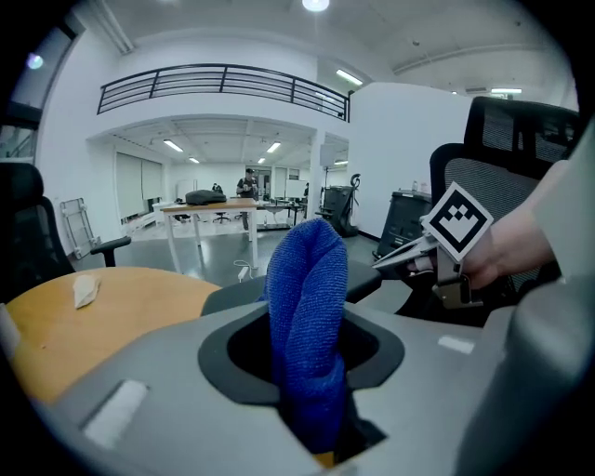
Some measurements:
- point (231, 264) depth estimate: 1.6 metres
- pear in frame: no
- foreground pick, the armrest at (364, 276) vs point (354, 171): the armrest at (364, 276)
